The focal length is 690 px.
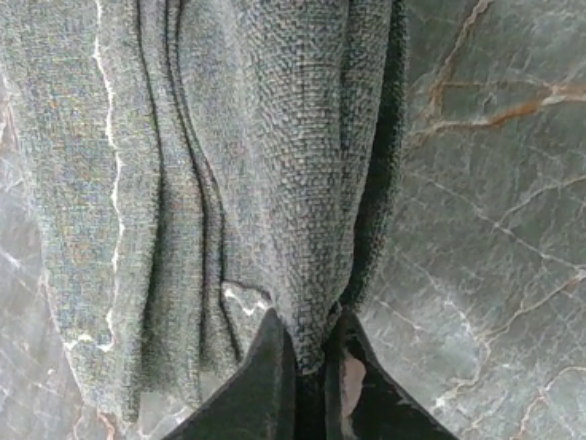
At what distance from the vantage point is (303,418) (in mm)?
93

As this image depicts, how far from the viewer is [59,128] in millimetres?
218

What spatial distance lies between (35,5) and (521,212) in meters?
0.155

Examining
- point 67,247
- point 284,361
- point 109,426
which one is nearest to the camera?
point 284,361

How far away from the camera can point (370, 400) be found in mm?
93

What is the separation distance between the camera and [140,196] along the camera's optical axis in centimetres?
21.3

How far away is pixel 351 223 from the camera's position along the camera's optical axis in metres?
0.124

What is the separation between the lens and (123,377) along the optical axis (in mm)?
223

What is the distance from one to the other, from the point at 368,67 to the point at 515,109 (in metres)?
0.054

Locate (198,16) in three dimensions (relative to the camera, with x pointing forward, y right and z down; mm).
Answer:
(197, -27, -57)

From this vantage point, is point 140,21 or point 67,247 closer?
point 140,21

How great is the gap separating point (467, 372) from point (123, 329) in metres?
0.108

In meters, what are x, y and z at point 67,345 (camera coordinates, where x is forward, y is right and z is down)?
(0.230, -0.074, 0.041)

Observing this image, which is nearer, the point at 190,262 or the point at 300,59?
the point at 300,59

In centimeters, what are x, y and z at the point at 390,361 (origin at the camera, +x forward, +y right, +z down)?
(19.9, 2.9, 4.1)

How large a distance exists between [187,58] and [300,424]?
0.449 feet

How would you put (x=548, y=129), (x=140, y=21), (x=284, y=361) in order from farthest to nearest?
(x=140, y=21)
(x=548, y=129)
(x=284, y=361)

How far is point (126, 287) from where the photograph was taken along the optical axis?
0.218m

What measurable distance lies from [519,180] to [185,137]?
97mm

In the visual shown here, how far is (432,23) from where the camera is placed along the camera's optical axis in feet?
0.563

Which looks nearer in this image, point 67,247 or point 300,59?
point 300,59

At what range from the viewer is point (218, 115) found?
0.655 ft

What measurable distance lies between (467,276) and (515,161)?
0.033 metres
